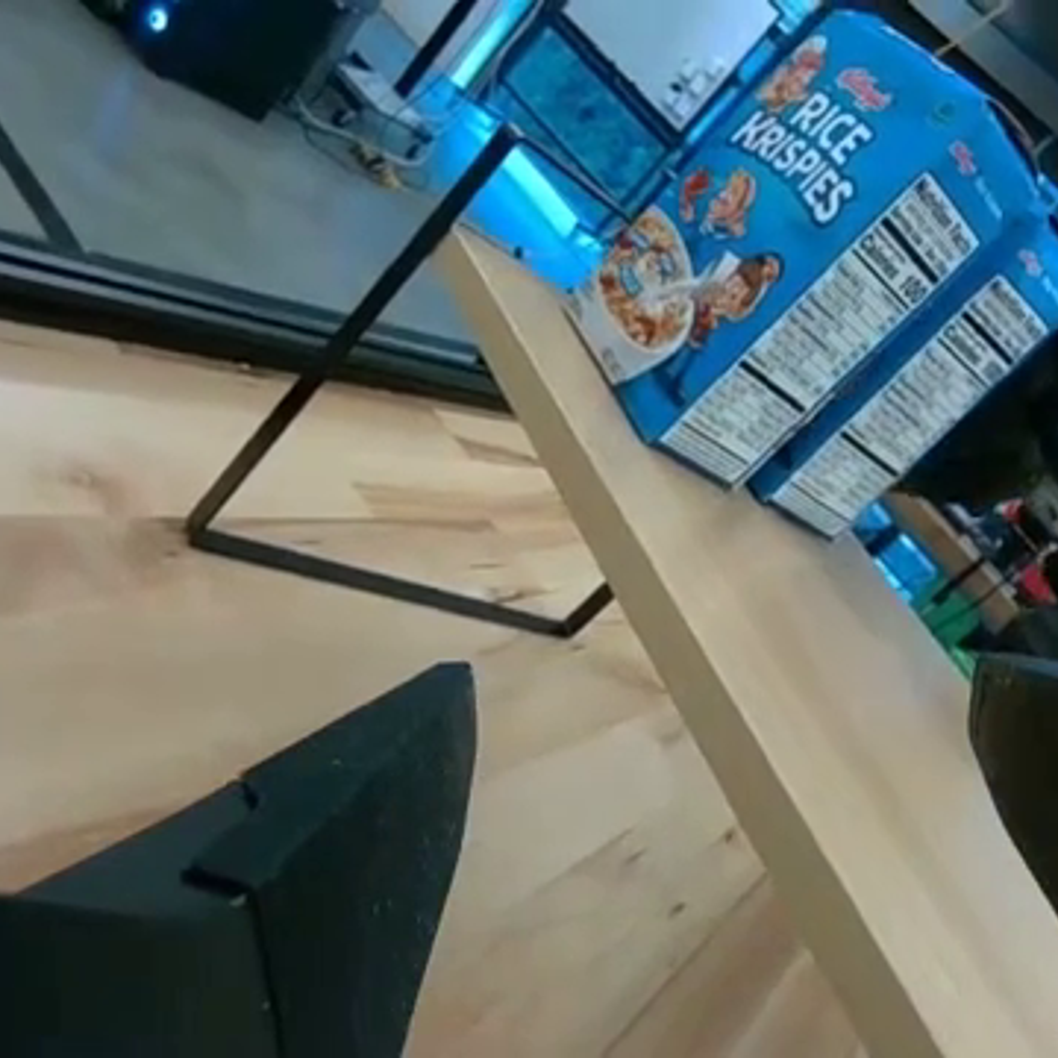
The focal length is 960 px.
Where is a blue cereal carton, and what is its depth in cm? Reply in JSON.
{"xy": [850, 186], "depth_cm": 24.5}
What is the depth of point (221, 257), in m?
2.335
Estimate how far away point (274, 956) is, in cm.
6.2
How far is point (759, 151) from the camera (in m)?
0.270
